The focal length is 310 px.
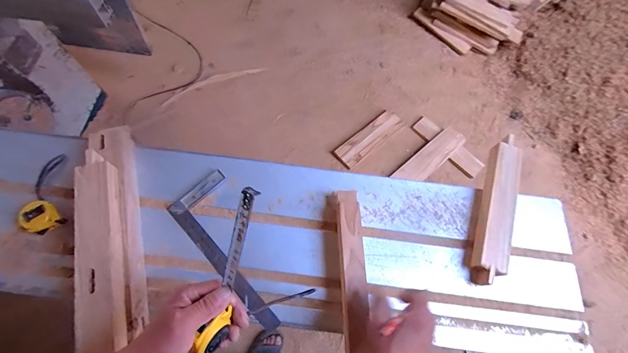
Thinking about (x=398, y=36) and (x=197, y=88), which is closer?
(x=197, y=88)

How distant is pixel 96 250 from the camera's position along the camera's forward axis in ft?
1.568

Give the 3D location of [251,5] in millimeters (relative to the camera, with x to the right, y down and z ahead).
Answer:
(-459, -1260, 2276)

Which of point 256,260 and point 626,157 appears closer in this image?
point 256,260

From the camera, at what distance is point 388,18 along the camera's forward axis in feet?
6.731

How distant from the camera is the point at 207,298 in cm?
36.6

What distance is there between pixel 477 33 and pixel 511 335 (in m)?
1.872

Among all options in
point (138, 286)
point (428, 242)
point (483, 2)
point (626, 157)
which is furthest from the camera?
point (483, 2)

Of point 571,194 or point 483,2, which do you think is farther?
point 483,2

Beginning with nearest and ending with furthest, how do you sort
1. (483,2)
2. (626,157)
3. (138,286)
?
(138,286) → (626,157) → (483,2)

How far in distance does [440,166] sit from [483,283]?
114.3 centimetres

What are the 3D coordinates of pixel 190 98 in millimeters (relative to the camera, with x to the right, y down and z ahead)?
(-706, -448, 1773)

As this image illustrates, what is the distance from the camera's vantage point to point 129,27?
127.2 centimetres

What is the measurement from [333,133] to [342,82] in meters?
0.382

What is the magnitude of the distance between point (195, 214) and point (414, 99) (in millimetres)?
1529

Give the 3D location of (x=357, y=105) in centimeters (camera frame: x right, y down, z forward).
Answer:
(24.4, -39.9, 173.1)

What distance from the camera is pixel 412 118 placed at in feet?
5.599

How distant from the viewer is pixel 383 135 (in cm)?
162.2

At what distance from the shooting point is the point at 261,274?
568mm

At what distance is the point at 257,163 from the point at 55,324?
1.689 metres

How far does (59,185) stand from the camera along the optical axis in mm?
638

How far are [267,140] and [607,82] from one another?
5.821 ft

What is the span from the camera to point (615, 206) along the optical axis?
1566 millimetres
